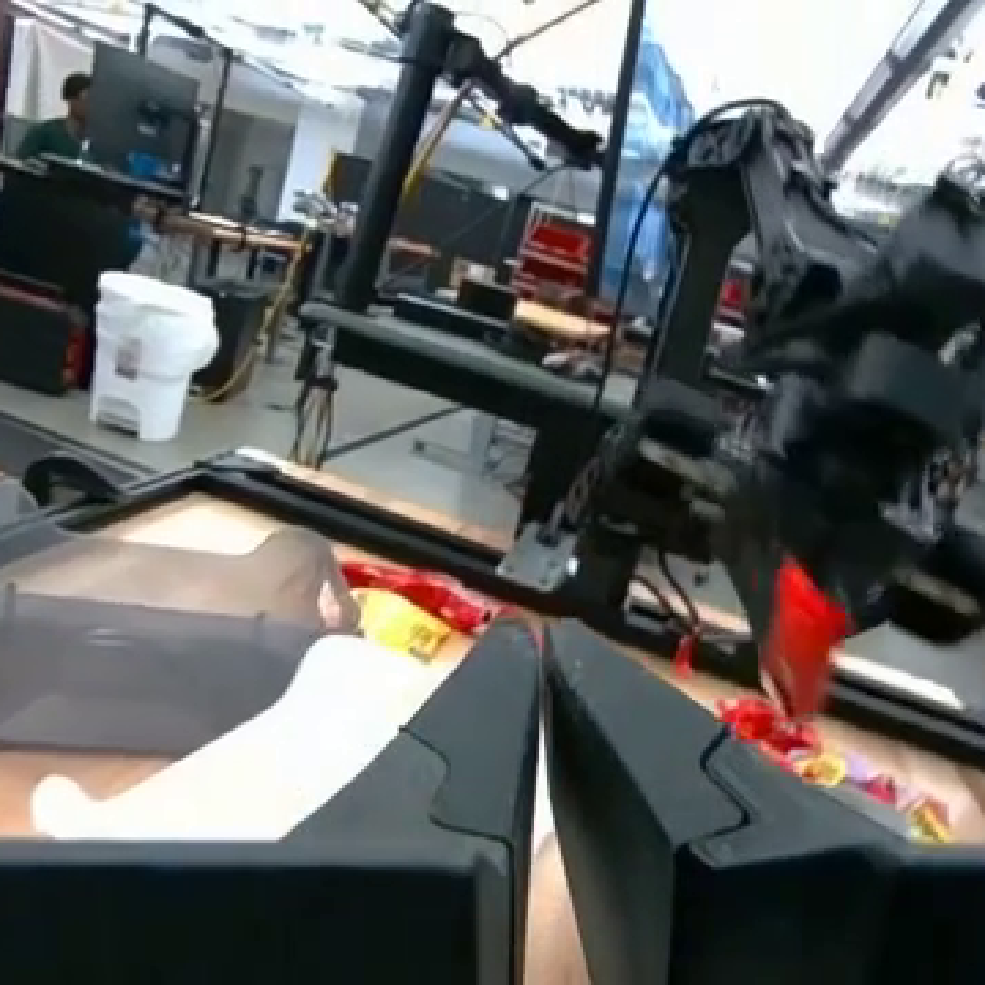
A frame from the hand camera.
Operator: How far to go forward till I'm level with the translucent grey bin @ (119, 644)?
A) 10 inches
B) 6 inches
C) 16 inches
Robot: A
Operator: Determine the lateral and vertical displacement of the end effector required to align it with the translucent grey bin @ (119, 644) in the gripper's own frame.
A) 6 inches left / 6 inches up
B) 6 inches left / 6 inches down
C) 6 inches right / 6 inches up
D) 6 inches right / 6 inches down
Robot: B
